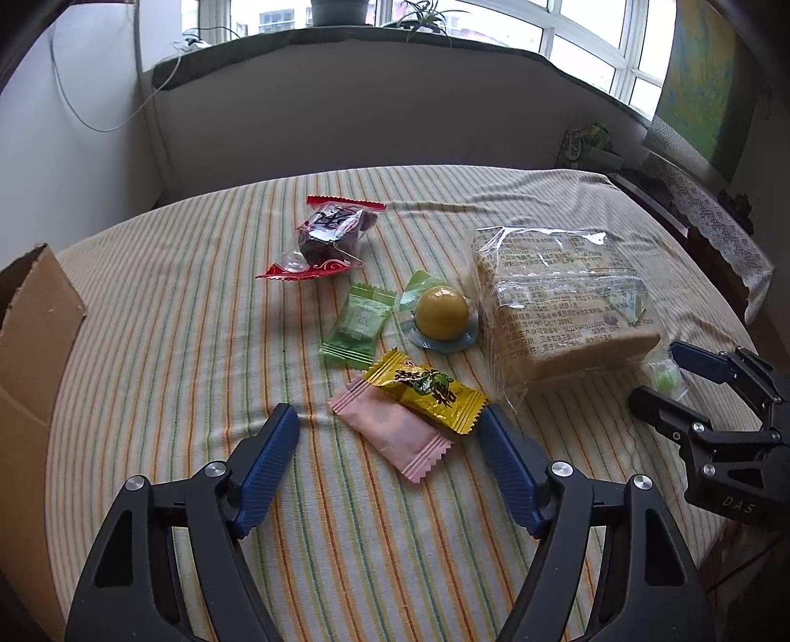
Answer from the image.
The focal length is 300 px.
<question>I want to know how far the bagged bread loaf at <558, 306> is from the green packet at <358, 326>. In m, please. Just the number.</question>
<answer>0.092</answer>
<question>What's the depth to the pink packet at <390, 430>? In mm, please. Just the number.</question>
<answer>110</answer>
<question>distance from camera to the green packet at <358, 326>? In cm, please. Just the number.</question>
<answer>14.3</answer>
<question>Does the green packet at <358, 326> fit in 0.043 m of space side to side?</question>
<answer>yes</answer>
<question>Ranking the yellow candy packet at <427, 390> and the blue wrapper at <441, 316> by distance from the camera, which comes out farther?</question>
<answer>blue wrapper</answer>
